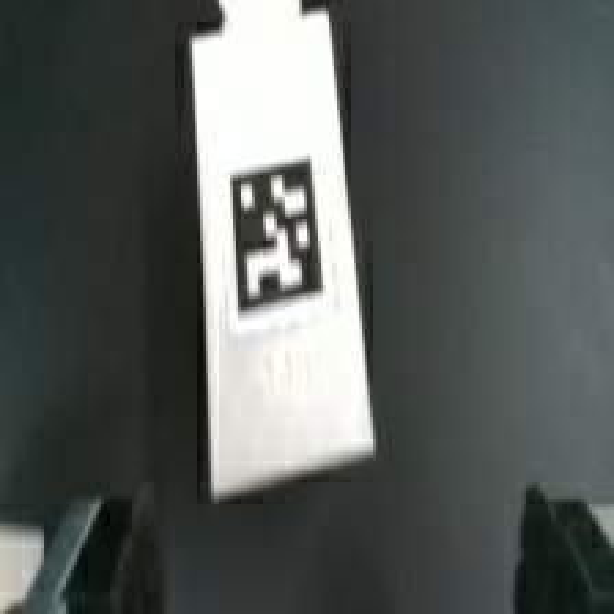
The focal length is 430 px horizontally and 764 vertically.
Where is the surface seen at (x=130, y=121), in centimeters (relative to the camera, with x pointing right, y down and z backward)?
(-6.5, -3.6, -15.6)

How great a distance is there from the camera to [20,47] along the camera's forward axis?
0.159 meters

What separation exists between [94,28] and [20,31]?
0.027 metres

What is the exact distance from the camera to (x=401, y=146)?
15.5 centimetres

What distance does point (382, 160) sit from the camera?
154 mm

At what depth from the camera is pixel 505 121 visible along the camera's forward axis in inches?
6.17

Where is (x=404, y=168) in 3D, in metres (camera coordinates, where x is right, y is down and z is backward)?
(0.033, -0.027, -0.154)

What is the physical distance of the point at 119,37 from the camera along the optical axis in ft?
0.527

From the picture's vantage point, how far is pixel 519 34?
0.161 m

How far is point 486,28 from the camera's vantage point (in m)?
0.161

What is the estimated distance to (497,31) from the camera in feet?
0.529

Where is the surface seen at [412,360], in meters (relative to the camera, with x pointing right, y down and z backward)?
(0.034, 0.011, -0.144)

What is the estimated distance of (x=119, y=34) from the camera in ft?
0.527
